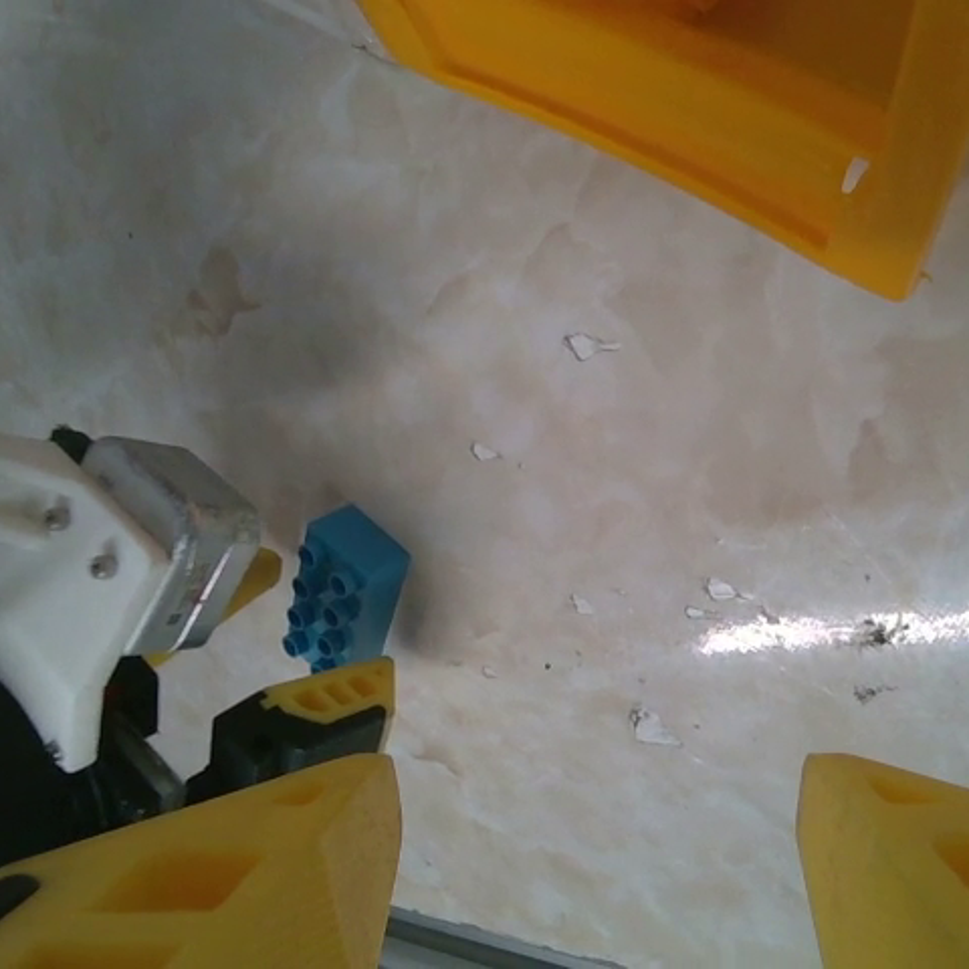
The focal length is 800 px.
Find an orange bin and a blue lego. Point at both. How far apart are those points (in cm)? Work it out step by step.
Orange bin: pixel (820, 120), depth ≈ 11.9 cm
Blue lego: pixel (354, 566), depth ≈ 26.4 cm
Gap across the image ≈ 13.9 cm
Depth gap = 26.4 - 11.9 = 14.5 cm
Total distance = √(gap across the image² + depth gap²) = √(13.9² + 14.5²) = 20.1 cm
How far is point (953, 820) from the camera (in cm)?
7.3
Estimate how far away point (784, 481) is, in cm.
18.7
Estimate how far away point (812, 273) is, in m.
0.168
